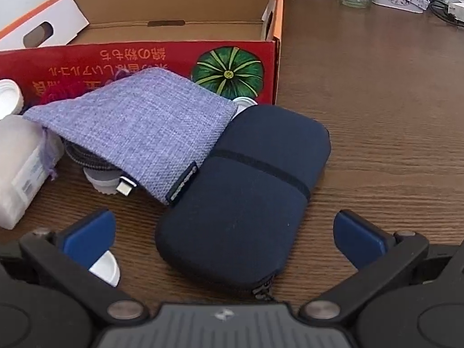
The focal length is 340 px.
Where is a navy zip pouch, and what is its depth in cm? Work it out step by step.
Pixel: (248, 194)
Opposite edges: (193, 175), (302, 219)
Apparent size = sqrt((302 - 193)**2 + (219 - 175)**2) = 118 px
True size ~ 6.9 cm
Depth = focal length * true size / apparent size = 340 * 6.9 / 118 = 19.9 cm
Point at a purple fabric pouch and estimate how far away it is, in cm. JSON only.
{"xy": [139, 127], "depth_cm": 21.3}
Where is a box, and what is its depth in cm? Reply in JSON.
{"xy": [135, 63], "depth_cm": 26.9}
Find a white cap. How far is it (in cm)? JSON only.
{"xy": [105, 269], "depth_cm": 17.1}
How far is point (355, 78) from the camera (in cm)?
34.1
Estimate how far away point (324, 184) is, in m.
0.23
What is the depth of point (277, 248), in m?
0.17
